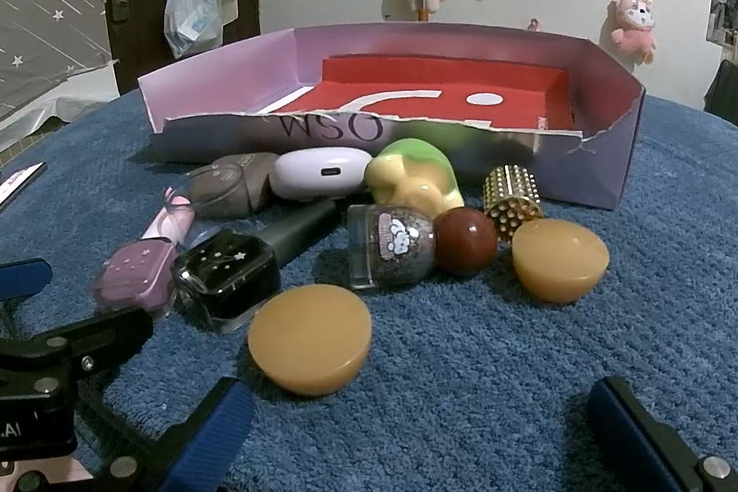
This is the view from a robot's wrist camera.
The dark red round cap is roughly 0.024 meters across.
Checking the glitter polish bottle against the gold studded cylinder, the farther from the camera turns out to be the gold studded cylinder.
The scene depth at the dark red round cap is 0.147 meters.
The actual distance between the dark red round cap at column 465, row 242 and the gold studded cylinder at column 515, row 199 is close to 0.032 meters.
